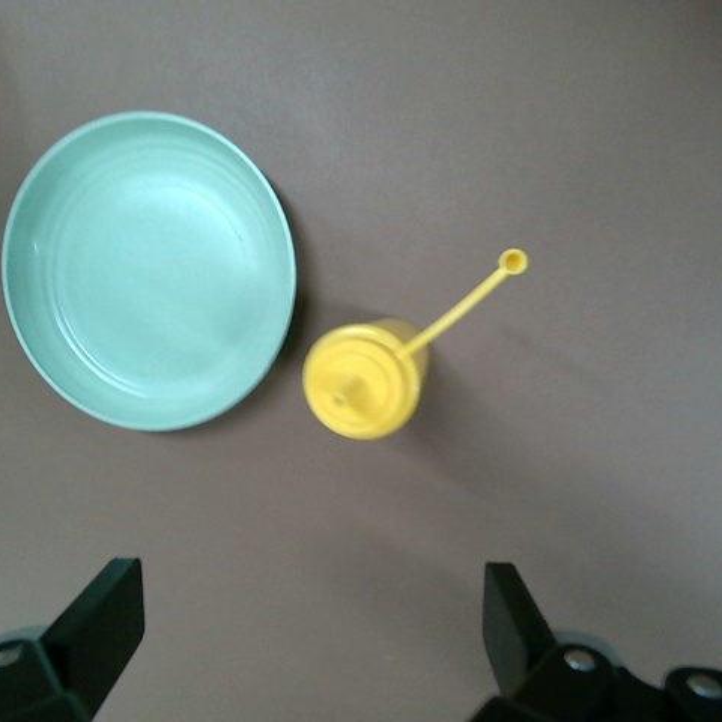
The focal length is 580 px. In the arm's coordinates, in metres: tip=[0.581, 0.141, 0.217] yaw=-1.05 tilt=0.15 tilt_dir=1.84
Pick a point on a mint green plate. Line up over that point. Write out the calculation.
Mint green plate: pixel (151, 266)
Where the gripper would land: (386, 428)
Error right in the image ≈ -0.155 m
Error up in the image ≈ 0.109 m
Image right, in the arm's axes = (cos(yaw), sin(yaw)) = (cos(-1.05), sin(-1.05)) = (0.498, -0.867)
Image up, in the arm's axes = (-sin(yaw), cos(yaw)) = (0.867, 0.498)
Move = error right · image right + error up · image up = -0.155 · (0.498, -0.867) + 0.109 · (0.867, 0.498) = (0.017, 0.189) m
Goal = tip + move = (0.581, 0.141) + (0.017, 0.189) = (0.598, 0.330) m
Length of the move = √(0.017² + 0.189²) = 0.190 m
Lined up to begin with (within 0.02 m)? 0.190 ≥ 0.02, so no
